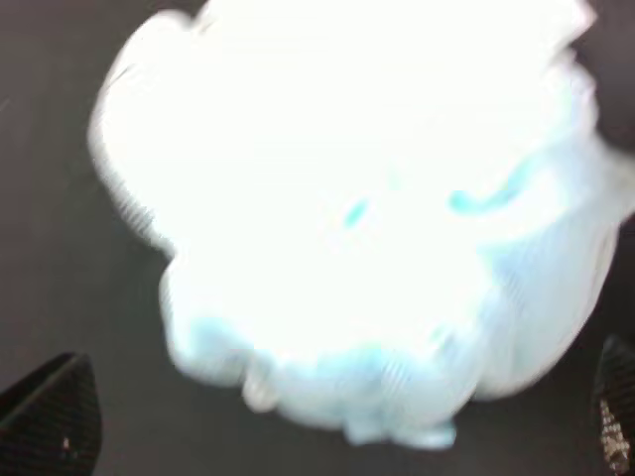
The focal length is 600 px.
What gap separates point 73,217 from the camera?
0.781 ft

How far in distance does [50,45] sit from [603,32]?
0.204 metres

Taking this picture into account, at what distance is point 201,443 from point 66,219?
0.109 m

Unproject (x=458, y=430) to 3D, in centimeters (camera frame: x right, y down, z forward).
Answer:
(6.0, 8.4, 25.9)

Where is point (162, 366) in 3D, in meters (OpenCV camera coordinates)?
(-0.064, 0.055, 0.252)

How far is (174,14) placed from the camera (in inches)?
8.65

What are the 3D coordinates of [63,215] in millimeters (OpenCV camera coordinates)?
(-99, -8, 238)

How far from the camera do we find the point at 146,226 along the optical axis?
23.8cm

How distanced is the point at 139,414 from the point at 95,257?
6.9 cm

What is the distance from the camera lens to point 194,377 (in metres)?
0.253

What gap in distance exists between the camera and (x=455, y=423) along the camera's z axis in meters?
0.259

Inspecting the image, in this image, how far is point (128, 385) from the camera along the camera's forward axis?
0.253 meters

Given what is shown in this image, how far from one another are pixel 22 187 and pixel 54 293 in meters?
0.043

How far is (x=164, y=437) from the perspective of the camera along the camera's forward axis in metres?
0.259

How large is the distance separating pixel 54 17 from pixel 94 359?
134mm

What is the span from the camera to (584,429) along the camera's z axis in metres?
0.259

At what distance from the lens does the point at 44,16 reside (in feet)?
0.728

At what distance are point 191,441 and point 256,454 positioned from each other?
28 mm
